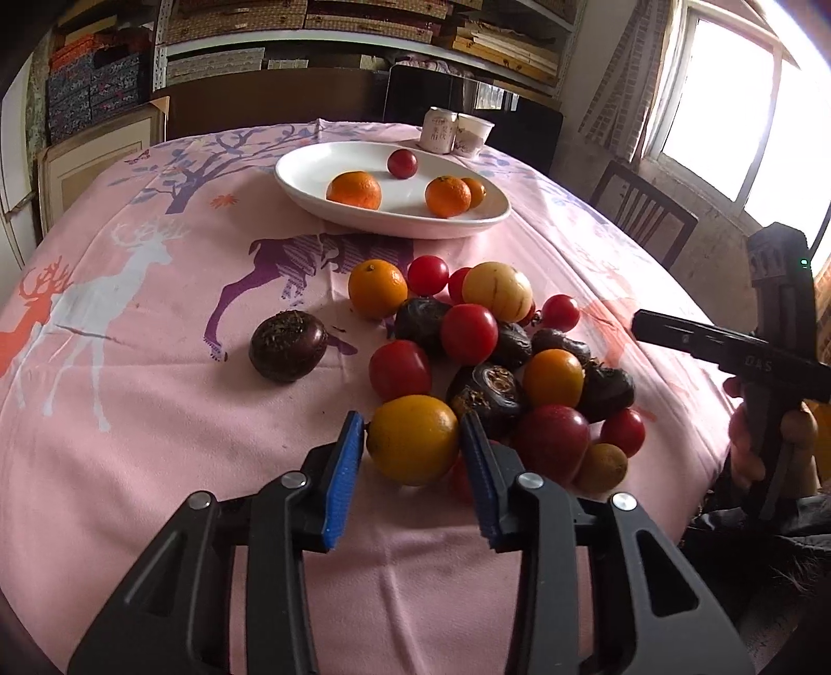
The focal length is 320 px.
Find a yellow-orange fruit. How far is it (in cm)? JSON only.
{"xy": [412, 447], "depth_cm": 11.0}
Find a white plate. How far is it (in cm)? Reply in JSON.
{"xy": [395, 226], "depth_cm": 23.5}
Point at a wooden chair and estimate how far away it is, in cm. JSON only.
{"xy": [644, 218], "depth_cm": 75.4}
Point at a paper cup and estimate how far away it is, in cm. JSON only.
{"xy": [472, 136], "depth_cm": 51.8}
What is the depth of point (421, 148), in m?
0.546
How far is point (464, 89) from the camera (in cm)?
102.9
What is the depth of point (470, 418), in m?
0.113
